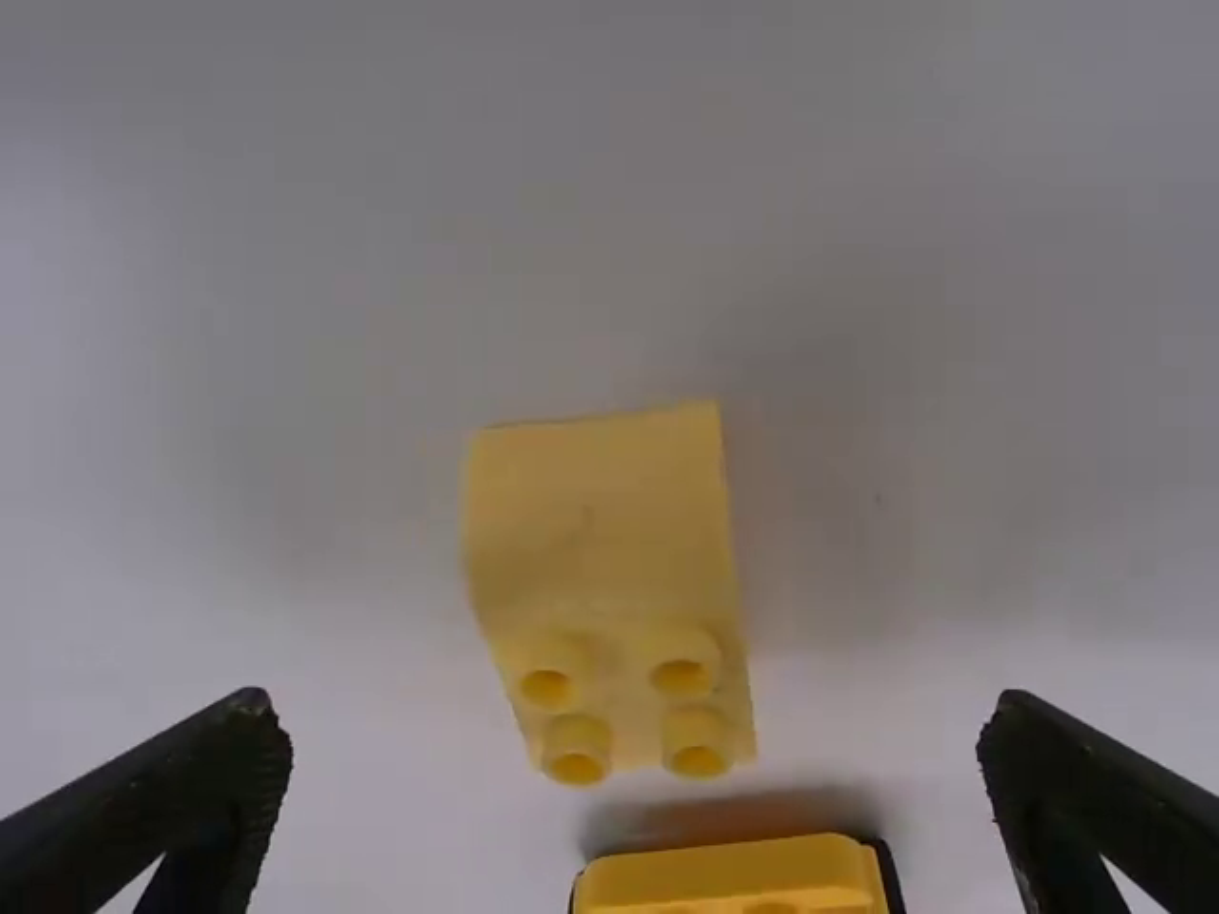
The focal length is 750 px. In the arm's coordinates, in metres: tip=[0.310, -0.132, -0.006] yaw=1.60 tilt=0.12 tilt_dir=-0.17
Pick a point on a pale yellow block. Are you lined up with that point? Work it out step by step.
Pale yellow block: at (600, 541)
Spot straight below the gripper: (630, 711)
Error right in the image ≈ -0.003 m
Error up in the image ≈ 0.027 m
Image right, in the arm's axes = (cos(yaw), sin(yaw)) = (cos(1.60), sin(1.60)) = (-0.029, 1.000)
Image up, in the arm's axes = (-sin(yaw), cos(yaw)) = (-1.000, -0.029)
Move = error right · image right + error up · image up = -0.003 · (-0.029, 1.000) + 0.027 · (-1.000, -0.029) = (-0.027, -0.004) m
Goal = tip + move = (0.310, -0.132) + (-0.027, -0.004) = (0.283, -0.136) m
Distance to move = √((-0.027)² + (-0.004)²) = 0.027 m
Lined up (within 0.02 m)? 0.027 ≥ 0.02, so no
